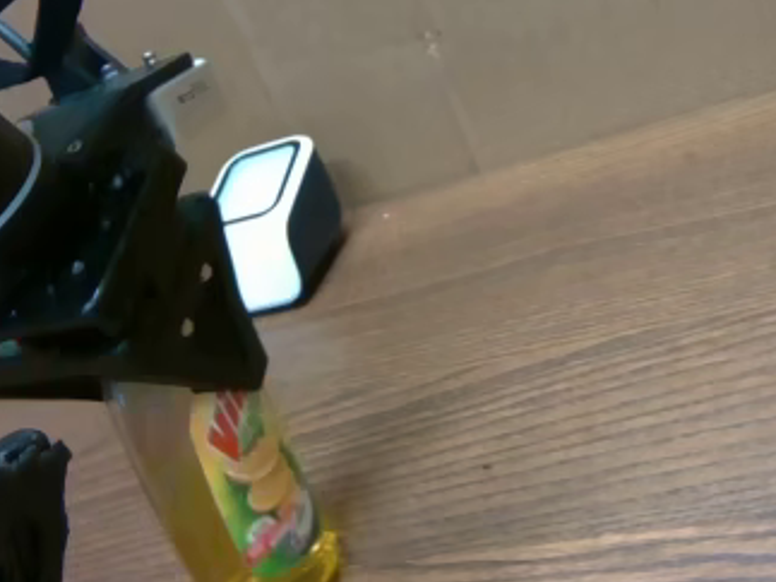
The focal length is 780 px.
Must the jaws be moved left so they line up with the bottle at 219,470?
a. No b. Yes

b

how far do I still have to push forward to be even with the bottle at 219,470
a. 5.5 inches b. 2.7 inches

a

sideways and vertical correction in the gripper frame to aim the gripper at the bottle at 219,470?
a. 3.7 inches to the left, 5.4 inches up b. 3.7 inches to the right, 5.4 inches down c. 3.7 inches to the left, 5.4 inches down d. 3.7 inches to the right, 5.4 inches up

c

